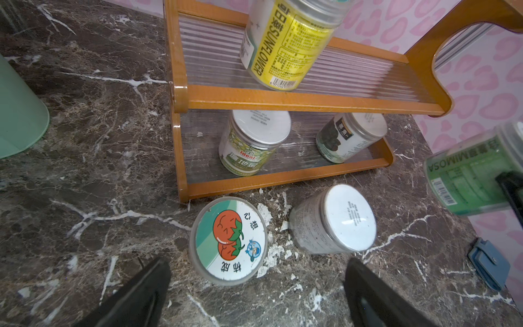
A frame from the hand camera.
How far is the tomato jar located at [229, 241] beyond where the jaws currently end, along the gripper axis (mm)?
Estimated 74 mm.
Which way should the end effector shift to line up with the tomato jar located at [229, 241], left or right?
The tomato jar located at [229, 241]? left.
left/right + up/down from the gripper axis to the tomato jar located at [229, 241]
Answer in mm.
Go 27 mm to the left and 66 mm down.
